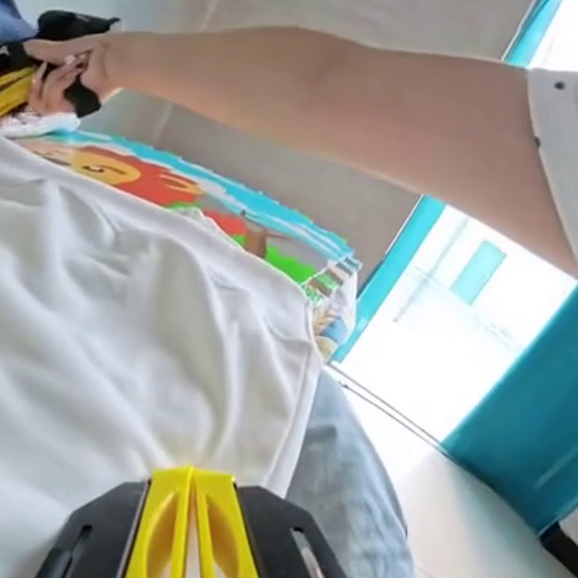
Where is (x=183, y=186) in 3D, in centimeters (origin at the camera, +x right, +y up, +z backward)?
(-17.5, 18.7, -73.0)

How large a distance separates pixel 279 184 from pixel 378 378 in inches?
48.45

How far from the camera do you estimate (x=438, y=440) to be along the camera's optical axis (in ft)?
7.256

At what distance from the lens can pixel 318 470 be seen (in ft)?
1.499

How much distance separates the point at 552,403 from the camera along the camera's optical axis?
1.968m

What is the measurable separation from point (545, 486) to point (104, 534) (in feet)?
8.694

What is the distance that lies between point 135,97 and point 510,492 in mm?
2789

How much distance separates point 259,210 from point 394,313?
67.91 inches

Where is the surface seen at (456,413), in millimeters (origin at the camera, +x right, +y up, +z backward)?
(1017, -661, -2329)

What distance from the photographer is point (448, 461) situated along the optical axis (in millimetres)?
2085

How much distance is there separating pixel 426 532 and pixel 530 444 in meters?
0.945

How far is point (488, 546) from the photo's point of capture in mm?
1608

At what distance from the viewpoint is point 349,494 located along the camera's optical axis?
0.438 meters

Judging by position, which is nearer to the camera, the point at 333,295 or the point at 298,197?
the point at 333,295

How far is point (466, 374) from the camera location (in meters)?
2.315

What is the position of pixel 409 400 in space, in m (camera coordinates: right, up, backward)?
(0.734, -0.617, -2.400)

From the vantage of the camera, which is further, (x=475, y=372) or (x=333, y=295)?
(x=475, y=372)

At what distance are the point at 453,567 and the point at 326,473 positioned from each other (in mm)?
1421

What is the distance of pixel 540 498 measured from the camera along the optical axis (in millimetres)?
2005

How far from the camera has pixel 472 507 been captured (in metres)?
1.832
